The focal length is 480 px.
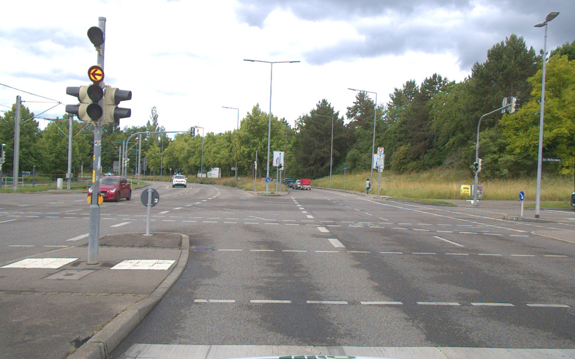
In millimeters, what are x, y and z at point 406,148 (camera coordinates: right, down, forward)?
(16689, -3856, 70691)

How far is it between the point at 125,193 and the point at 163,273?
2381cm

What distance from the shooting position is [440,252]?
33.6 feet

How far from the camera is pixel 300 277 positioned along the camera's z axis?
295 inches

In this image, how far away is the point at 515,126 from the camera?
4914 cm

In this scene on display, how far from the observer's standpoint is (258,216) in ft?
64.3

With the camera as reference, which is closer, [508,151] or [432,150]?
[508,151]

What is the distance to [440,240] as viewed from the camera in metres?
12.3

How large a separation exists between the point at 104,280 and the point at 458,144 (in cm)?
6027

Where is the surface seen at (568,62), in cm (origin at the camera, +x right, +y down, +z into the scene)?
(2831, -1110, 4949)

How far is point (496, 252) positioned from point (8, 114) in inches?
2880

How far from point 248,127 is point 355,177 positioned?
77.2 ft

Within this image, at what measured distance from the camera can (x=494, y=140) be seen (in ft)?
164

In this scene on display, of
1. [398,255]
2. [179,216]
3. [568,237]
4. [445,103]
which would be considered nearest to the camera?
[398,255]

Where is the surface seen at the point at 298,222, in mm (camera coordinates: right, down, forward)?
(220, 1524, 16826)

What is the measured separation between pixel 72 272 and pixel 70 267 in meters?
0.35

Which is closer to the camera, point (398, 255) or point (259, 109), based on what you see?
point (398, 255)

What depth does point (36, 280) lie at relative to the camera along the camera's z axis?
679 cm

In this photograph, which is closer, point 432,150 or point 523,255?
point 523,255

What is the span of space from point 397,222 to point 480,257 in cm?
779

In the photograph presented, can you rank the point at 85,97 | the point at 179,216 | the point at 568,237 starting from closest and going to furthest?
1. the point at 85,97
2. the point at 568,237
3. the point at 179,216

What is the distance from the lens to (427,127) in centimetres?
6970

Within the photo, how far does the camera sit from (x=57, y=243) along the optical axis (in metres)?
10.6
